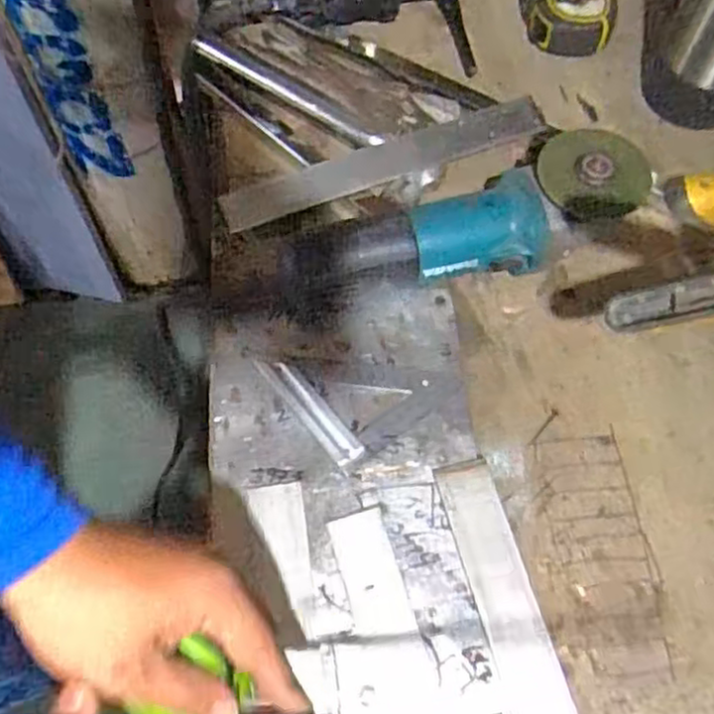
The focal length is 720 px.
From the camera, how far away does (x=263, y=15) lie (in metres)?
0.70

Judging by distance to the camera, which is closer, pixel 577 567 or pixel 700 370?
pixel 577 567

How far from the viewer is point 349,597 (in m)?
0.49

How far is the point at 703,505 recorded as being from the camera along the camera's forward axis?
0.52 m

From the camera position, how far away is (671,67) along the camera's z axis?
0.67 meters

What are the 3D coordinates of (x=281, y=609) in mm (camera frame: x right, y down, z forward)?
(-51, 170, 486)

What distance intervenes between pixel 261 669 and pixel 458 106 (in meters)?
0.52

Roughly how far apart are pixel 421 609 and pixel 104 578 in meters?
0.24

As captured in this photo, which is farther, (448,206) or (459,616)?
(448,206)

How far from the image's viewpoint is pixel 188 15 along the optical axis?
0.92 meters

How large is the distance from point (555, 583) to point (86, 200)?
3.464 feet

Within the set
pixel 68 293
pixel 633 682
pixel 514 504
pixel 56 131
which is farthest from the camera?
pixel 68 293

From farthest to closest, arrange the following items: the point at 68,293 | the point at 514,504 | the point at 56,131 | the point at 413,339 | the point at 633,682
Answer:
the point at 68,293
the point at 56,131
the point at 413,339
the point at 514,504
the point at 633,682

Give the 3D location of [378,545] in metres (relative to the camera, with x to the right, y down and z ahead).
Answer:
(0.015, 0.131, 0.501)

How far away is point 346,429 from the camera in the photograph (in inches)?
21.08

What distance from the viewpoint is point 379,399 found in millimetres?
549

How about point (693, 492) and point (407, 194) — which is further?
point (407, 194)

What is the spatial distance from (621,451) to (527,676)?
0.18 metres

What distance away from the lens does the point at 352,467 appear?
1.715 feet

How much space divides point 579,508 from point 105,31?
84.4 centimetres

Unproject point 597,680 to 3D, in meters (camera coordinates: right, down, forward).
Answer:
(0.155, 0.209, 0.466)

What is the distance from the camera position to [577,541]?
19.93 inches

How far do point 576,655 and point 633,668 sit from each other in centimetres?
3.6
